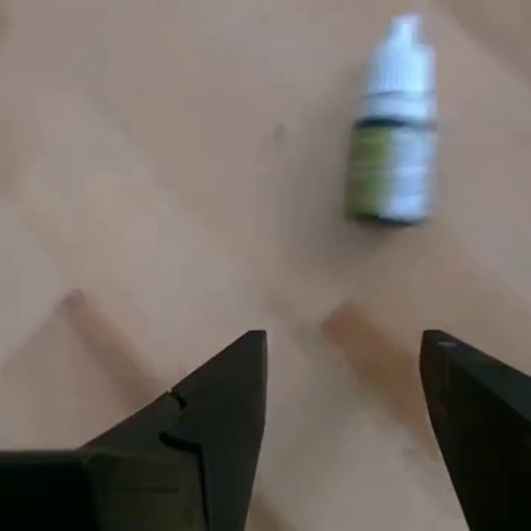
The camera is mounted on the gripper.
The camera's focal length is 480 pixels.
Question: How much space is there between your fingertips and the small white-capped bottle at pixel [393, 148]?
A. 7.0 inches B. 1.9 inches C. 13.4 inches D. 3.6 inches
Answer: B

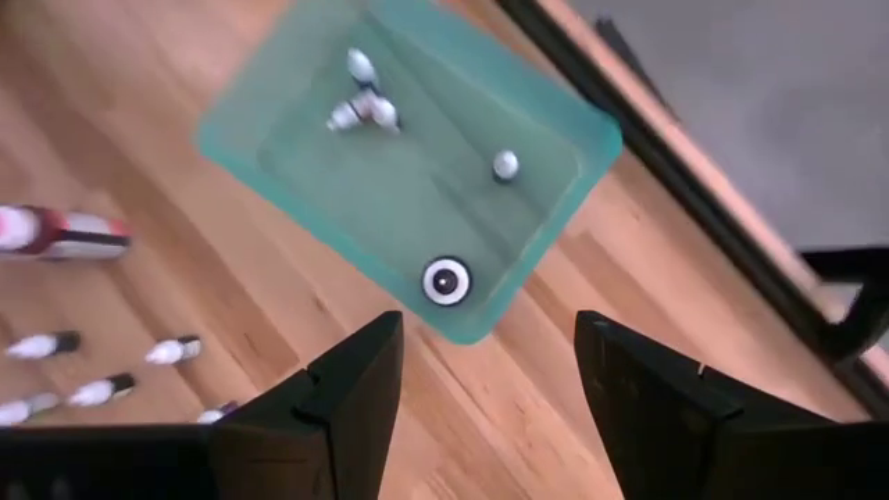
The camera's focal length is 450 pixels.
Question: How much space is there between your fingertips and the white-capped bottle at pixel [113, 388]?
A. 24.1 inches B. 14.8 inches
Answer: B

